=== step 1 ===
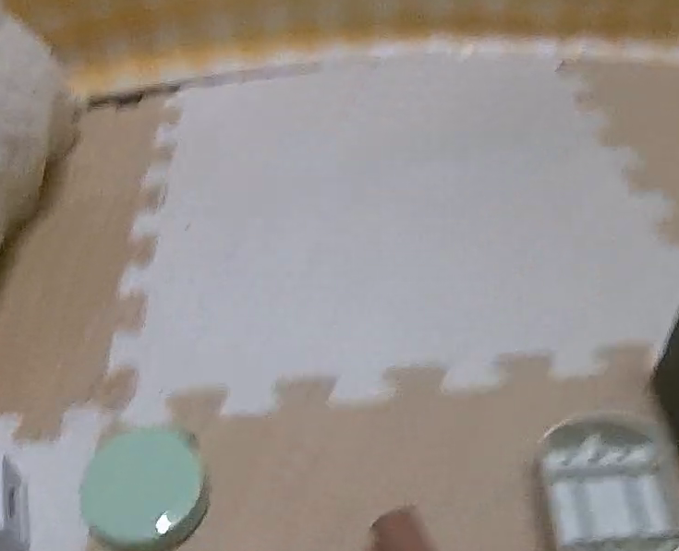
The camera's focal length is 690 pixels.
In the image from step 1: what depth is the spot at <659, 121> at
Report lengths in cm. 44 cm
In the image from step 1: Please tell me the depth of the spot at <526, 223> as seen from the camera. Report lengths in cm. 36 cm
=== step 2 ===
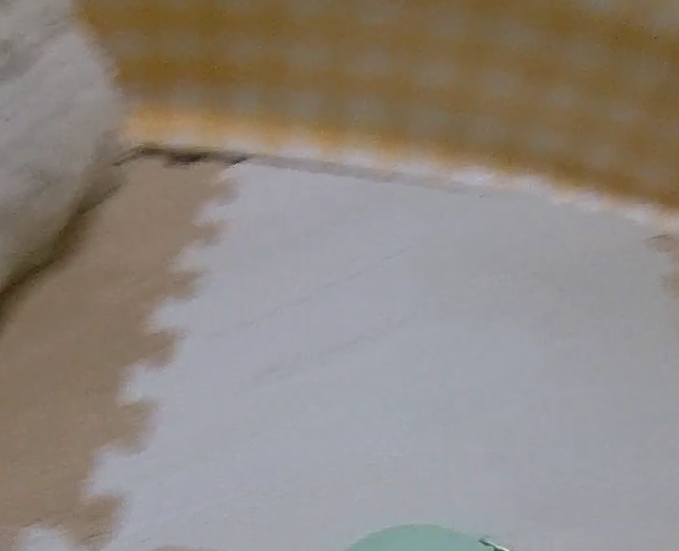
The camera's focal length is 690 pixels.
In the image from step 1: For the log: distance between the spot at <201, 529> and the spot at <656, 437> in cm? 18 cm
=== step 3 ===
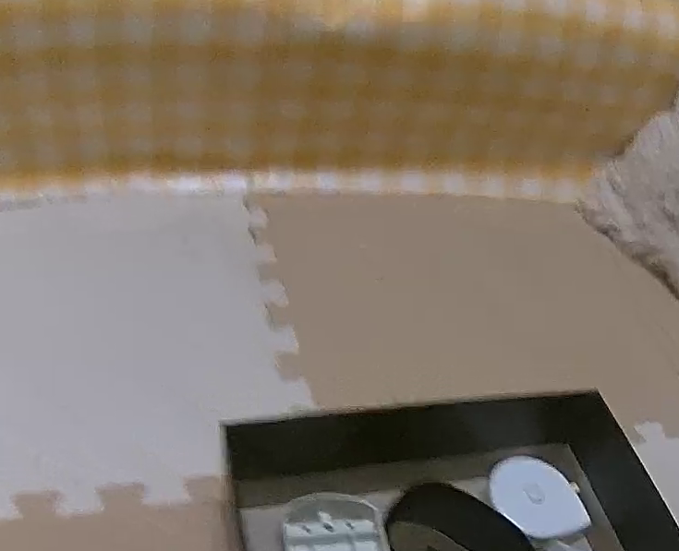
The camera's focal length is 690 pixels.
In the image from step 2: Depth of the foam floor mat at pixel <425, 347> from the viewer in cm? 32 cm
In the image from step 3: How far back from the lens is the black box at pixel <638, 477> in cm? 31 cm
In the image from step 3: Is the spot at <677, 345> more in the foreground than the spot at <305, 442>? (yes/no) no
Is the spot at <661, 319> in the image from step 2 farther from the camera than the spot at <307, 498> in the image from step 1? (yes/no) yes
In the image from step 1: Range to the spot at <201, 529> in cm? 24 cm
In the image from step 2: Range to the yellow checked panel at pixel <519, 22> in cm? 37 cm
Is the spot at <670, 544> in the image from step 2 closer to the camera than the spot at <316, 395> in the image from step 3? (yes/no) yes
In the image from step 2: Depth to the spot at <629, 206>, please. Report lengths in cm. 45 cm
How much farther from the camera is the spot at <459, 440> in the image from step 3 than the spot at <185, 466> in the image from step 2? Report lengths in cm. 9 cm
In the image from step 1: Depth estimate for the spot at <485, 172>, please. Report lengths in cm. 39 cm
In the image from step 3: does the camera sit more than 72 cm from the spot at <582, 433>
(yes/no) no
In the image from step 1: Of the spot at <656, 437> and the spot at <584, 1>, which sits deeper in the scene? the spot at <584, 1>
